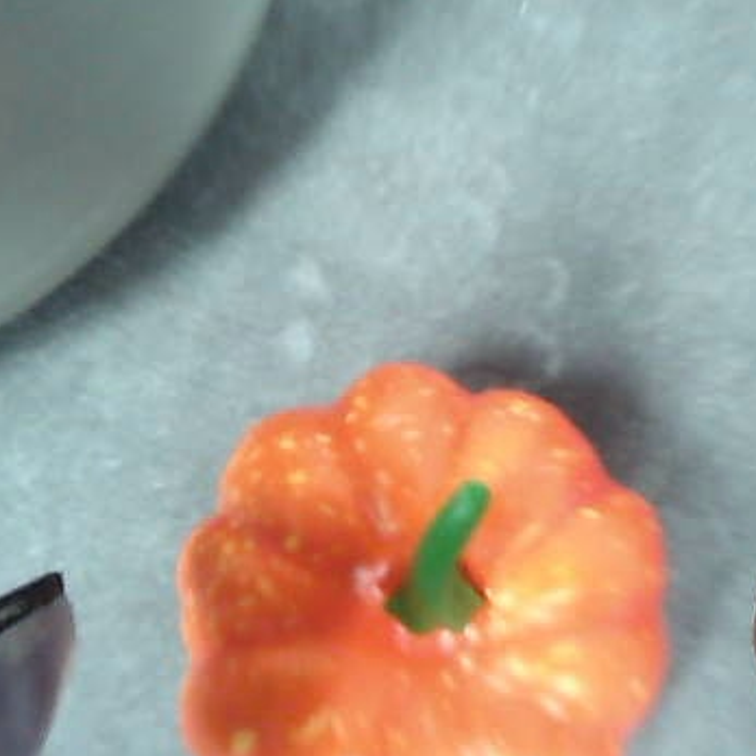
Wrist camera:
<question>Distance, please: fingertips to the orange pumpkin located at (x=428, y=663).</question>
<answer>1.7 centimetres from the fingertips.</answer>
